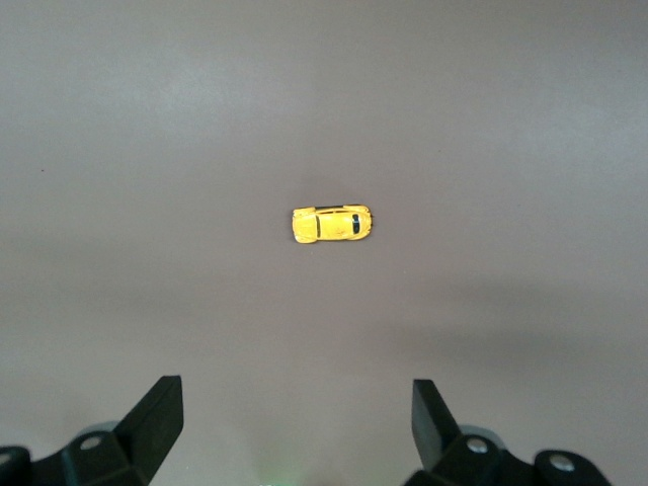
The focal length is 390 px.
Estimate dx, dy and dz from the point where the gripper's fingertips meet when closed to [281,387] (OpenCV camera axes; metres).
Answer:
(-0.057, 0.158, 0.433)

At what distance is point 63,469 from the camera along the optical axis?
0.321 ft

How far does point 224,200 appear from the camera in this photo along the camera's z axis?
0.550 m

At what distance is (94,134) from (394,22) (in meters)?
0.432

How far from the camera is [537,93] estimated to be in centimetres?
49.4

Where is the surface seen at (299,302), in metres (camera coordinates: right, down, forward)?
(-0.040, 0.084, 0.570)

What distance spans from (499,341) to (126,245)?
0.559 metres

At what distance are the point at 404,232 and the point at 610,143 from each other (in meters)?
0.284

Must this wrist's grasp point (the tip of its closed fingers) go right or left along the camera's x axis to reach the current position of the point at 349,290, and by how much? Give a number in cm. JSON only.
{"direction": "right", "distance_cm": 4.4}

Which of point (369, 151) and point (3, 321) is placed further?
point (3, 321)

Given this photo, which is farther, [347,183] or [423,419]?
[347,183]

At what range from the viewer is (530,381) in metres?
0.565

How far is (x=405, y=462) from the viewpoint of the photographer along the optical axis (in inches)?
23.84

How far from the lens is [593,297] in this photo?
0.536m

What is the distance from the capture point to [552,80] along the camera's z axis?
49.0cm

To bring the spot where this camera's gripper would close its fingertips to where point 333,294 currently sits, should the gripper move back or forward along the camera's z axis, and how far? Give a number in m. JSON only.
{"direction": "forward", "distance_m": 0.401}

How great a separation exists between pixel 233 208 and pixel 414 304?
0.952 feet

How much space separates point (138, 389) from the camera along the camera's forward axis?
616 millimetres

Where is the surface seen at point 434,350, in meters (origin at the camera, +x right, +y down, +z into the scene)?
(0.157, 0.154, 0.568)

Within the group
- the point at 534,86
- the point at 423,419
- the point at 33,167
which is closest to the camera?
the point at 423,419

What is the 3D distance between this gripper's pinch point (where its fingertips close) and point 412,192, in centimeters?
40.8

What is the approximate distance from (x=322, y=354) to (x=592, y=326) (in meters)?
0.384

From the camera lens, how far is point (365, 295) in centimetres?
56.1

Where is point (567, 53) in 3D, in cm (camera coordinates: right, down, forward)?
(30.0, -23.8, 48.2)

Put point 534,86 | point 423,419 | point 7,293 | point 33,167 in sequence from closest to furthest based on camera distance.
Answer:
point 423,419
point 534,86
point 33,167
point 7,293

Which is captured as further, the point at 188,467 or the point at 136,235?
the point at 188,467

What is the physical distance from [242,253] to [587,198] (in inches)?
18.67
